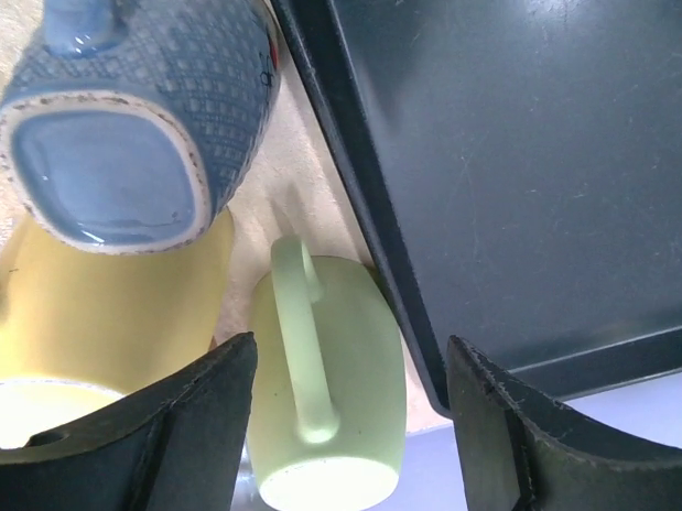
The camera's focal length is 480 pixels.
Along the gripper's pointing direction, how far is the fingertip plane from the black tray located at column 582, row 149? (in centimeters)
10 centimeters ahead.
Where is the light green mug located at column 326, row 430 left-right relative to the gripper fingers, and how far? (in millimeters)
11 millimeters to the left, approximately.
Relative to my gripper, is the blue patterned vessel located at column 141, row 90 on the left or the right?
My answer: left.
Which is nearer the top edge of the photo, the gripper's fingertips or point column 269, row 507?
The gripper's fingertips are closer to the top edge than point column 269, row 507.
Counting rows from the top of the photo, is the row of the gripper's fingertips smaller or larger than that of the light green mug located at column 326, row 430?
The row number is smaller for the gripper's fingertips.
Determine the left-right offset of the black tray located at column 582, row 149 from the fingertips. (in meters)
Just about 0.10 meters to the right.
